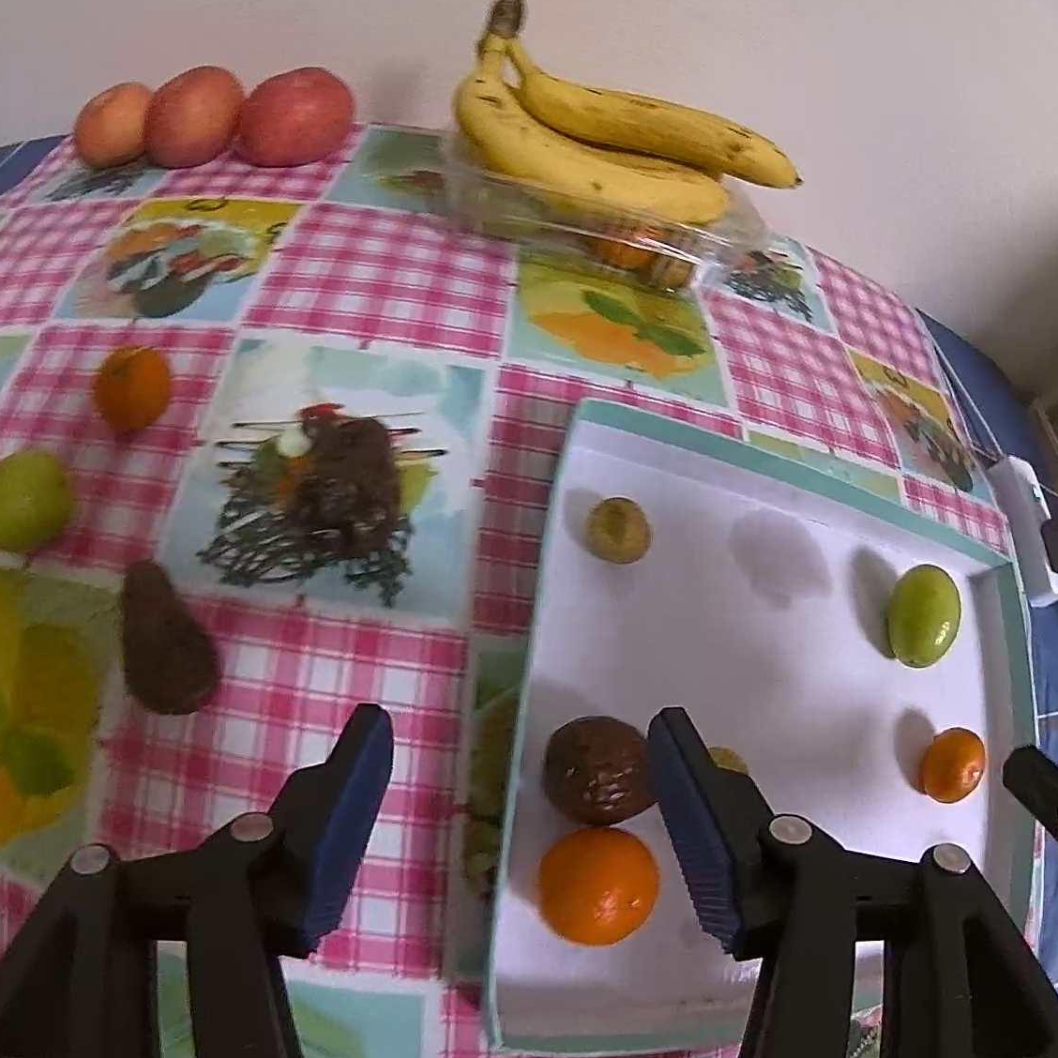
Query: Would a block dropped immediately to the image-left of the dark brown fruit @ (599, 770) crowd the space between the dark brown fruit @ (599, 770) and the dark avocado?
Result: yes
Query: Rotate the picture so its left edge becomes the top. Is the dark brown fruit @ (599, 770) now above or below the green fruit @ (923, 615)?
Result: above
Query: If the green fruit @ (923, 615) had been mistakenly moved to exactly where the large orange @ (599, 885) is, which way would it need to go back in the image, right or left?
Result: right
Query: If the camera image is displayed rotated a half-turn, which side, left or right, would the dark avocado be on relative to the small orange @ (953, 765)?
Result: right
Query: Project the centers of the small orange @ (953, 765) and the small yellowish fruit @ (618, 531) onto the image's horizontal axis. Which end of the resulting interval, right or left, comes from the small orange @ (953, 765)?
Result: right
